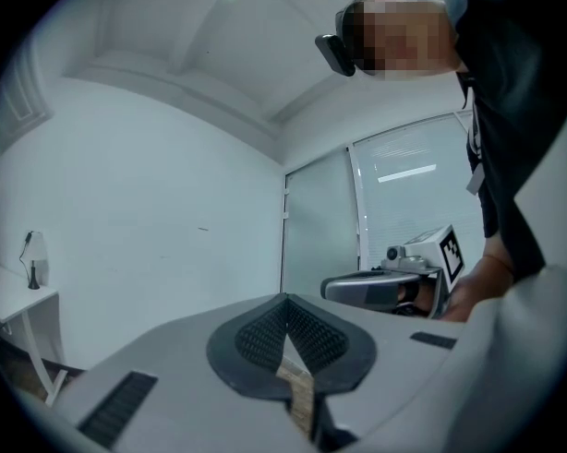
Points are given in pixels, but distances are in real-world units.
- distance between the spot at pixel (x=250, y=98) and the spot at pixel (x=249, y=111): 0.30 metres.
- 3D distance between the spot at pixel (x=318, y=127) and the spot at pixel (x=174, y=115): 1.75 metres.
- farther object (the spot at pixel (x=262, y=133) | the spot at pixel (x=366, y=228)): The spot at pixel (x=262, y=133).
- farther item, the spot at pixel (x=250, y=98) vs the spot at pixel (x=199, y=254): The spot at pixel (x=250, y=98).
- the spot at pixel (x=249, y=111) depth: 1.79 metres.
